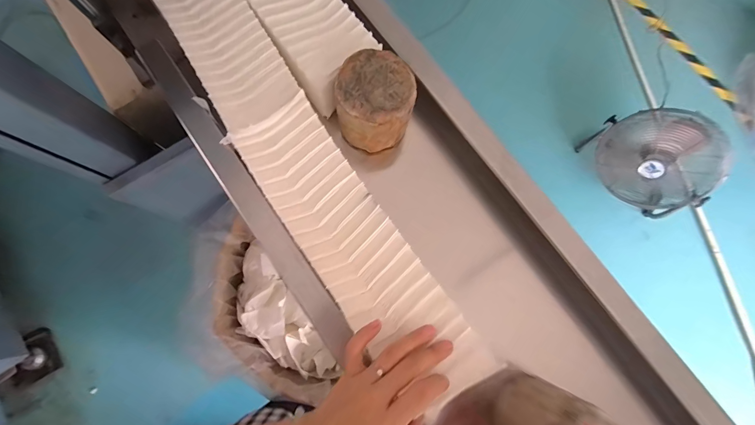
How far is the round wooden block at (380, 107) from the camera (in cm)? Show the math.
Opposite edges: (373, 48), (373, 153)
Physical size ≈ 13.0 cm
Size in pixels = 153 - 48 = 105 px
Focal length ≈ 330 px
Distance = focal length × physical size / size in pixels = 330 × 13.0 / 105 = 40.9 cm
